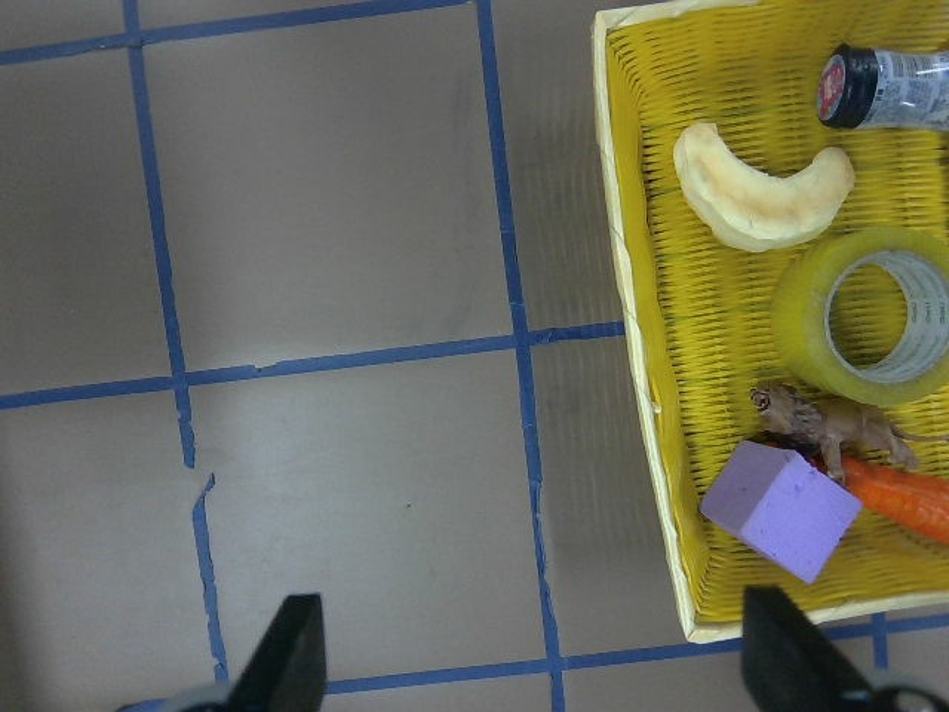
How much should the hand move in the plane at right angles to the fingers to point right at the roll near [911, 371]?
(A) right: 26 cm, down: 2 cm
(B) right: 26 cm, up: 2 cm
(C) left: 26 cm, up: 2 cm
(D) left: 26 cm, down: 2 cm
-> (B)
